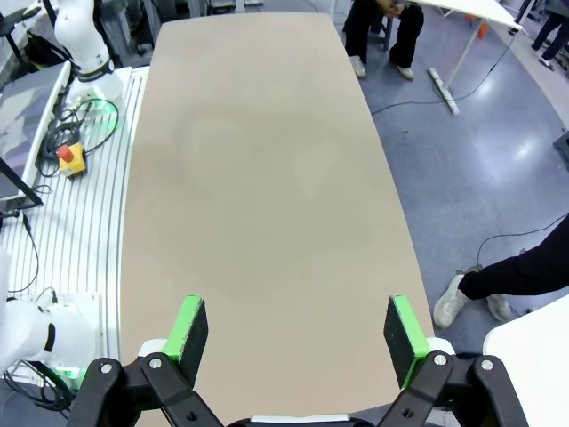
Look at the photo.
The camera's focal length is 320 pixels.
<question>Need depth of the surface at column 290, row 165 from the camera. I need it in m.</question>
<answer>Approx. 0.704 m</answer>
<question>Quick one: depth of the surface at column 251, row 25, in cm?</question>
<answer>Approx. 93.6 cm</answer>
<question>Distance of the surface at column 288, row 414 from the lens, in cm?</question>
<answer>Approx. 49.7 cm</answer>
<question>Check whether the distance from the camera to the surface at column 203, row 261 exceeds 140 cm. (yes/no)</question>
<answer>No</answer>
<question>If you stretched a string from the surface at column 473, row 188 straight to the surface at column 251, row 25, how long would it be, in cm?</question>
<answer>Approx. 162.1 cm</answer>
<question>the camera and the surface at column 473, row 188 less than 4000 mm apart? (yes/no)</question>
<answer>Yes</answer>
